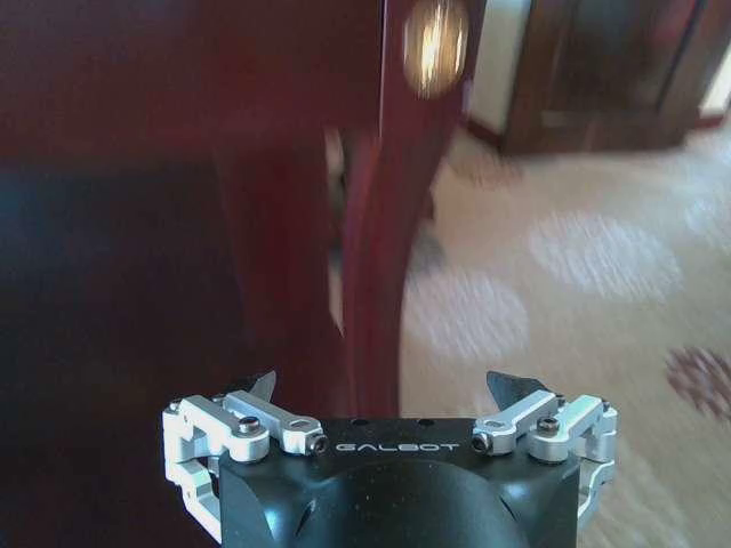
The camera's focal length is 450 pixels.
the point at 446,185 depth (mm): 1662
the point at 81,49 or the point at 532,340 nearer camera: point at 81,49
shallower of the point at 615,276 and the point at 672,438: point at 672,438
depth reading for the point at 673,332 (mm): 1098
